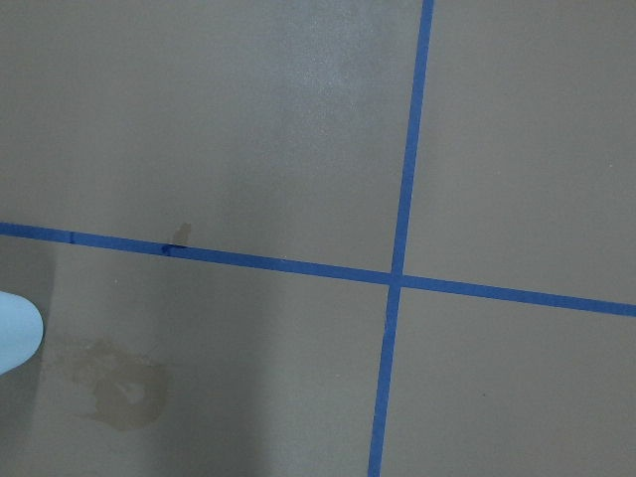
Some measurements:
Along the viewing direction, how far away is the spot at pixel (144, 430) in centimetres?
36 centimeters.
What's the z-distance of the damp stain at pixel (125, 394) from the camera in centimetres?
36 centimeters or so.
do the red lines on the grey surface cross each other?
They do cross, but the lines are blue, not red.
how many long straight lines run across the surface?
two
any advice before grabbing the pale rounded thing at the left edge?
Shift the camera left first to see the whole thing, since it's cut off by the frame.
